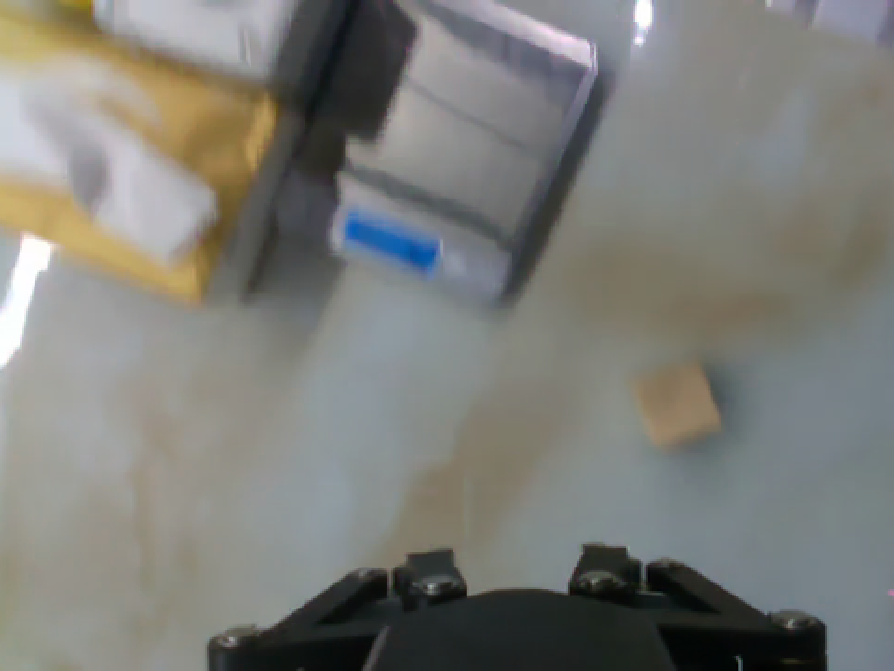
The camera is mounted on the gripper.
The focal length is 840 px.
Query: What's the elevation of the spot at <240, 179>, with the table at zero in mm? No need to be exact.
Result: 53
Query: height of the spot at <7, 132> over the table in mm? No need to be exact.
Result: 72
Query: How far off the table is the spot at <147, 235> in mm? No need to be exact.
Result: 63
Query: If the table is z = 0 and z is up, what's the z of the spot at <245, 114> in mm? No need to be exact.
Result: 53
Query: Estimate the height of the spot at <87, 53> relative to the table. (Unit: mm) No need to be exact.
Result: 61
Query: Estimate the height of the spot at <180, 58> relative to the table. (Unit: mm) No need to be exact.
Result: 61
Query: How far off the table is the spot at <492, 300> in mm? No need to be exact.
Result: 0
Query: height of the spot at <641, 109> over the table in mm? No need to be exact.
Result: 0
